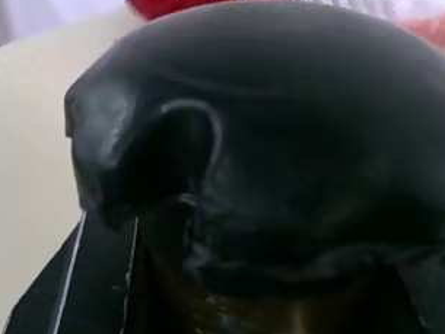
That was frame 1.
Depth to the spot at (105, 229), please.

Somewhere near 7.2 cm.

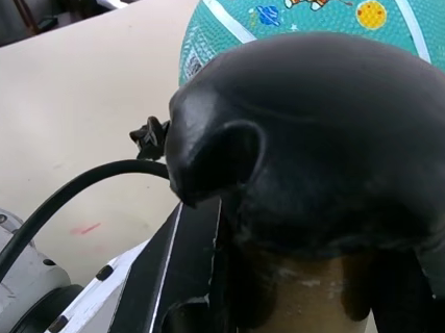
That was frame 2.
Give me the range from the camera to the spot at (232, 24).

18.2 cm, roughly.

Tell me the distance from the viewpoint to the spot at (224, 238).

Approximately 7.1 cm.

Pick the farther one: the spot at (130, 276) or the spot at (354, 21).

My answer is the spot at (354, 21).

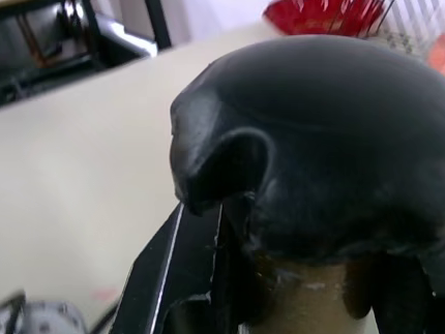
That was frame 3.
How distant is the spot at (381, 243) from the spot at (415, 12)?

~78.1 cm

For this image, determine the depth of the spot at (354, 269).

Roughly 6.4 cm from the viewpoint.

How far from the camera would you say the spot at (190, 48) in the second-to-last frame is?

20.9 cm from the camera.

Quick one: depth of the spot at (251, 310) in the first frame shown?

6.3 cm, roughly.

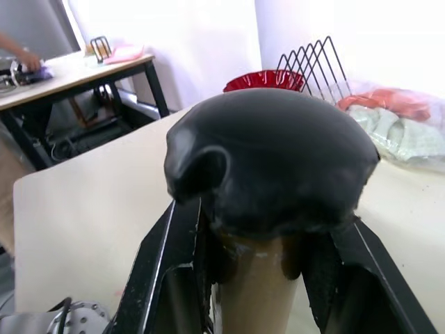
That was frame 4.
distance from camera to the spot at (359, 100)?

Roughly 57.2 cm.

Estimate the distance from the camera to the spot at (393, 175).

Its depth is about 46.2 cm.

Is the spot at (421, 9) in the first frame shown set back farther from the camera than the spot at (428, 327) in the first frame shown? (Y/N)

Y

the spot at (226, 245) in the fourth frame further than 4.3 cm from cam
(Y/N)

Y

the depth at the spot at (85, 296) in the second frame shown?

16.1 cm from the camera.

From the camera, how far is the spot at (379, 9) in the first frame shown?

Maybe 75.2 cm.

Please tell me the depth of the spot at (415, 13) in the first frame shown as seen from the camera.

Around 74.2 cm.

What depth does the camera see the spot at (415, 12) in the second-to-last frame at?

Roughly 70.1 cm.

